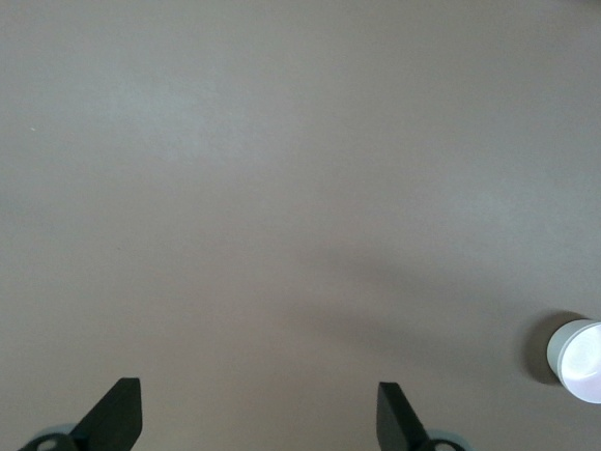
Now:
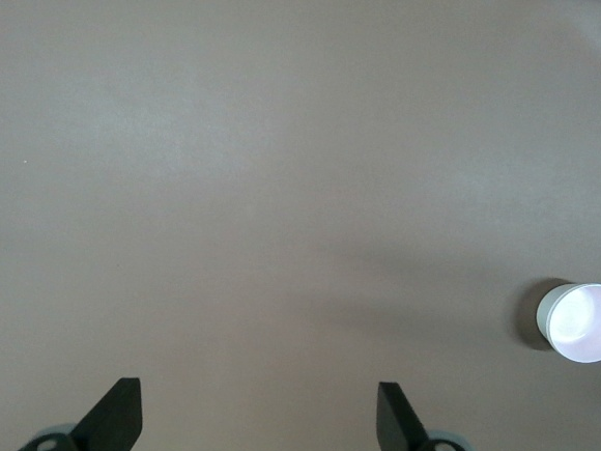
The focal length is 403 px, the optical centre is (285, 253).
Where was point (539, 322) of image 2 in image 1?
[549, 356]
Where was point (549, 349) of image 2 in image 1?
[557, 385]
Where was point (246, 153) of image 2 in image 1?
[266, 147]
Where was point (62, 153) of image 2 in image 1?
[73, 125]
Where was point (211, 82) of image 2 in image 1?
[238, 67]
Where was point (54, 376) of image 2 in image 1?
[39, 357]
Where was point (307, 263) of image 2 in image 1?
[316, 268]
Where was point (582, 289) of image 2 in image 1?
[599, 327]
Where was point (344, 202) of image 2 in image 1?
[362, 209]
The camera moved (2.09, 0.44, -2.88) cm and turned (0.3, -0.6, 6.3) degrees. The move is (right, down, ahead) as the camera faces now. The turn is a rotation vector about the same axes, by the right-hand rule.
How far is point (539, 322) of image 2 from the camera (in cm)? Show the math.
In image 1: (549, 356)
Lens distortion: small
Without the rotation = (549, 356) rotated by (-0.3, 0.6, -6.3) degrees = (565, 329)
Parallax in x = 565 - 539 = 26 px
Pixels from centre = 565 - 285 = 280 px
Depth = (focal length * move right - pixels from centre * move ahead) / parallax = (403 * 2.09 - 280 * (-2.88)) / 26 = (842.27 - (-806.4)) / 26 = 1648.67 / 26 = 63.4 cm
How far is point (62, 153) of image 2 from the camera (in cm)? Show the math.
In image 1: (73, 125)
Lens distortion: small
Without the rotation = (73, 125) rotated by (-0.3, 0.6, -6.3) degrees = (66, 152)
Parallax in x = 66 - 62 = 4 px, too small to triangulate
Depth ~ 60.5 cm
